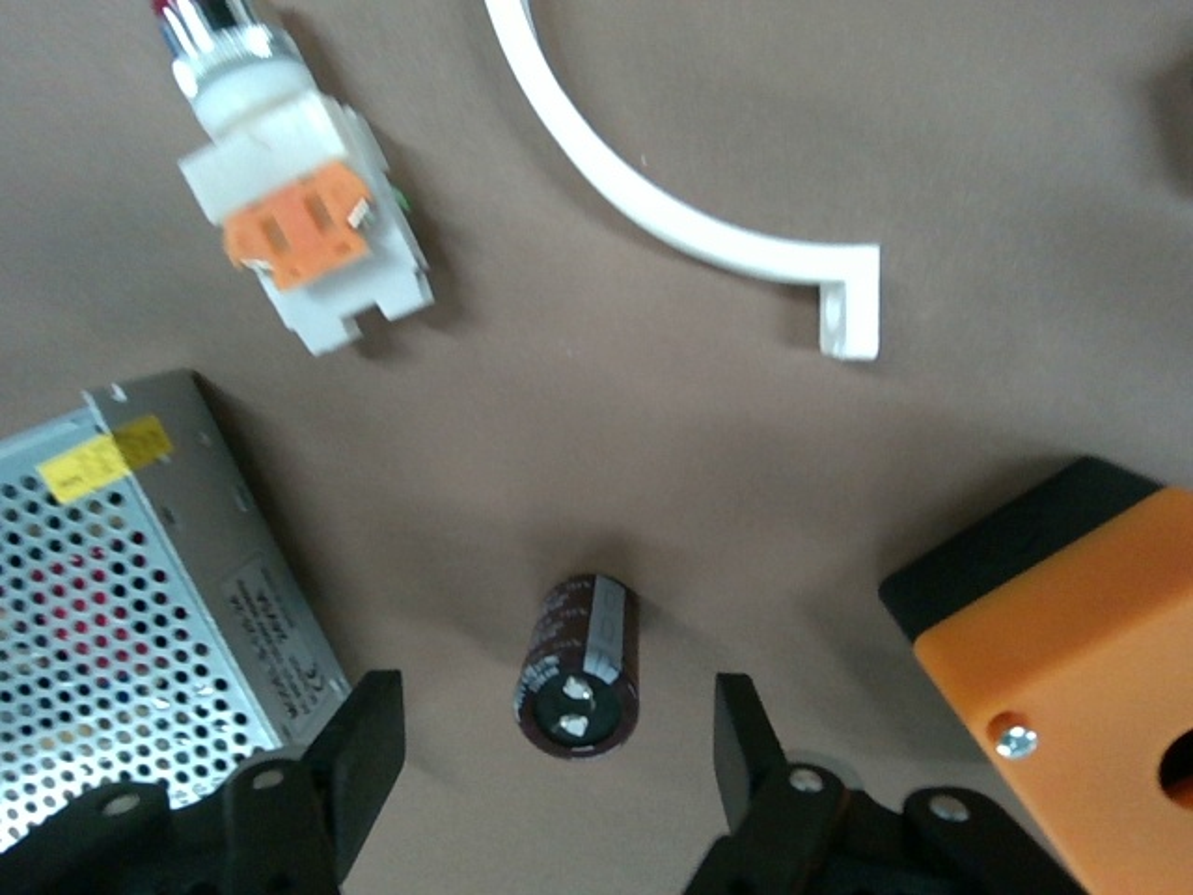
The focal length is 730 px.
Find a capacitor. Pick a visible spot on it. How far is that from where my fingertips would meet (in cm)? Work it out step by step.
Where the fingertips would meet: at (557, 728), depth: about 16.4 cm
Capacitor: at (578, 685), depth: about 16.3 cm
Forward = object depth - fingertip depth = 16.3 - 16.4 = -0.1 cm
Right of the fingertips: about 0.5 cm
Down from the fingertips: about -1.1 cm
Straight-line distance = sqrt(forward^2 + right^2 + down^2) = sqrt((-0.1)^2 + 0.5^2 + (-1.1)^2) = 1.2 cm
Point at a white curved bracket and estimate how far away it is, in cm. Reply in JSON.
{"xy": [843, 271], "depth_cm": 15.9}
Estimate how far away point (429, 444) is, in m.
0.200
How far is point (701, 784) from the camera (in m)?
0.225
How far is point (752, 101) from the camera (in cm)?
17.3
